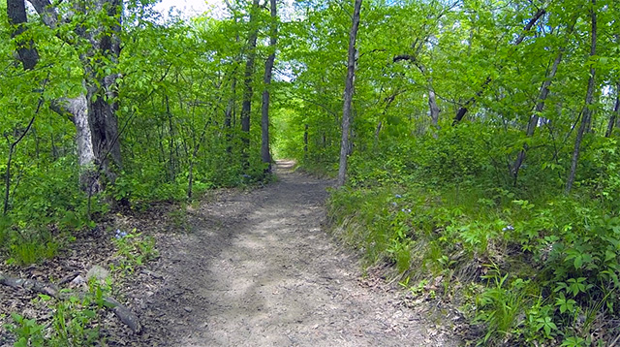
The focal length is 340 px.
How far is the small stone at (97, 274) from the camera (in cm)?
422.3
